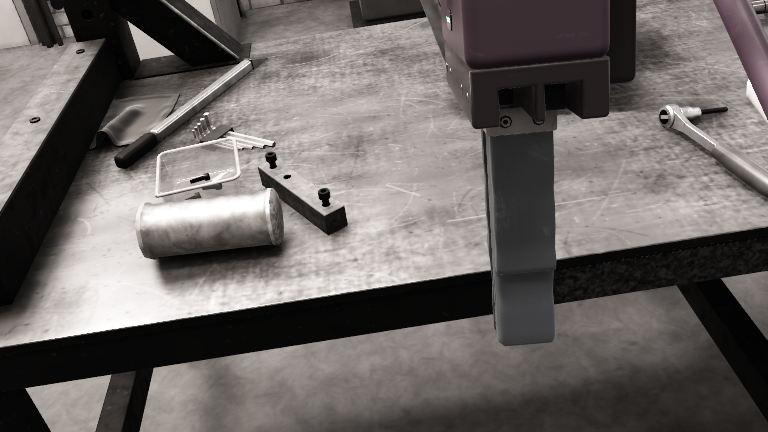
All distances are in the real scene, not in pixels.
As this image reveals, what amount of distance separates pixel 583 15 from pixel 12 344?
934mm

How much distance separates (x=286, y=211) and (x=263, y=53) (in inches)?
26.77

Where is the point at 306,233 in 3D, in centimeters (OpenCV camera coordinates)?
(-11.5, 2.6, 107.3)

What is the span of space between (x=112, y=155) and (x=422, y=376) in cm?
102.6

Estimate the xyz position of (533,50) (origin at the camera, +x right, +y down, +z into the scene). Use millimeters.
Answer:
(49, -54, 236)

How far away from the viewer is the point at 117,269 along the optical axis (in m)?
1.058

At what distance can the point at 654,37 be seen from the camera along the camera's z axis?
1490 millimetres

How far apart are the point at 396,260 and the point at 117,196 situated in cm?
53.3

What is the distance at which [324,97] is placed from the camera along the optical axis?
1.449m

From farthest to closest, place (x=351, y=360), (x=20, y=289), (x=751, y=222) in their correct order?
(x=351, y=360) > (x=20, y=289) > (x=751, y=222)

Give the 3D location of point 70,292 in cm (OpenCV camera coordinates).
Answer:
(-44.4, 10.8, 102.6)

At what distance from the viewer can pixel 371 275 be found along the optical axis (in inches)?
38.40

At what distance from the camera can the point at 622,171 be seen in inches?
43.50

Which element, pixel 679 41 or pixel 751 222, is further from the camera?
pixel 679 41

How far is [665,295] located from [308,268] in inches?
56.98

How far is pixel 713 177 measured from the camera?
1063 mm

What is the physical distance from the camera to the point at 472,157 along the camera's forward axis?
3.911 feet

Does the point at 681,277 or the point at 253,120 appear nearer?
the point at 681,277

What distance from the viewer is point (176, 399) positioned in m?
2.009

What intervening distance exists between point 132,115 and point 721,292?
1.314 m

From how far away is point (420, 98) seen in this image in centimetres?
139.3

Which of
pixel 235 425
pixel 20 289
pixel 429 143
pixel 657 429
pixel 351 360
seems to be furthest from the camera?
pixel 351 360

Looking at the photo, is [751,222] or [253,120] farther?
[253,120]
